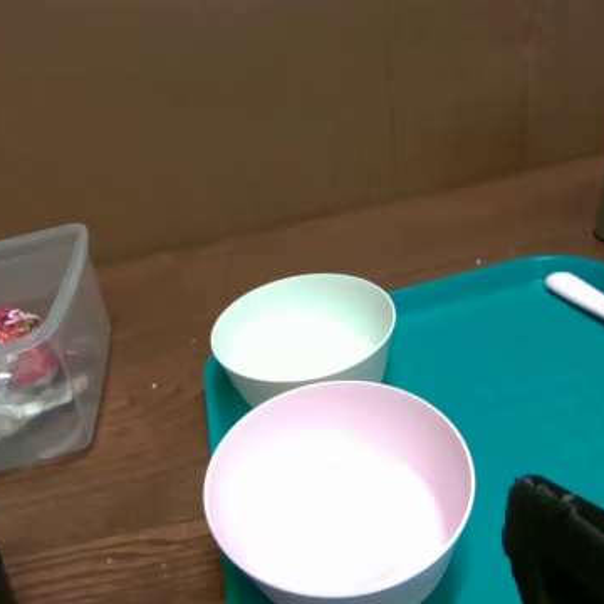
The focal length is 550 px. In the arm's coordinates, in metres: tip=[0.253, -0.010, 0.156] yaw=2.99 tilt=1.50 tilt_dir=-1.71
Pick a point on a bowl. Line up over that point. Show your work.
Bowl: pixel (338, 495)
Spot straight below the gripper: below the image
Offset right in the image ≈ 0.017 m
Offset up in the image ≈ 0.124 m
Image right, in the arm's axes = (cos(yaw), sin(yaw)) = (cos(2.99), sin(2.99)) = (-0.989, 0.151)
Image up, in the arm's axes = (-sin(yaw), cos(yaw)) = (-0.151, -0.989)
Move = offset right × image right + offset up × image up = 0.017 × (-0.989, 0.151) + 0.124 × (-0.151, -0.989) = (-0.036, -0.120) m
Target = tip + move = (0.253, -0.010) + (-0.036, -0.120) = (0.217, -0.130) m
Length of the move = √((-0.036)² + (-0.120)²) = 0.125 m
Lined up before the move (within 0.02 m)? 0.125 ≥ 0.02, so no
